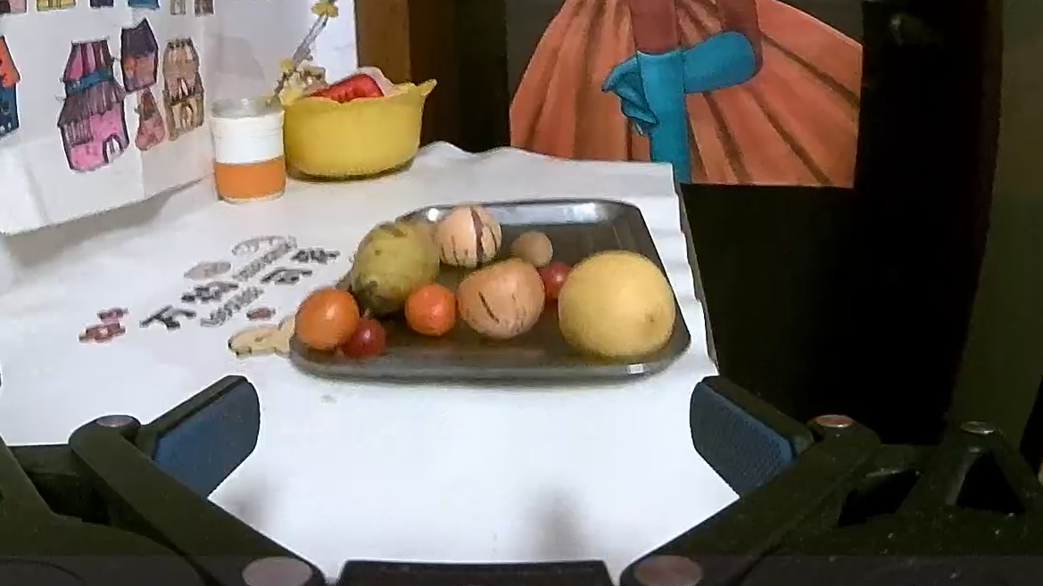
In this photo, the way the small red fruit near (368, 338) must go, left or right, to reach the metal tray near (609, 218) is right.
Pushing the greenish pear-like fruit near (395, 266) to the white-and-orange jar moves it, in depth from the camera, farther
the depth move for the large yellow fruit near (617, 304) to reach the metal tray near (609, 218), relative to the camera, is farther
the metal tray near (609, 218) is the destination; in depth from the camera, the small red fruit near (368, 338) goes farther
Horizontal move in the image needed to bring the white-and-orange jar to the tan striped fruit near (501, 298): right.
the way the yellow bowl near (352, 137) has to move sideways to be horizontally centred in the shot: right.
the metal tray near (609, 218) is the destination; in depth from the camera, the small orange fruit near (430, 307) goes farther
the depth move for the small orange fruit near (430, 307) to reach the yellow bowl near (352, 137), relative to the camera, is farther
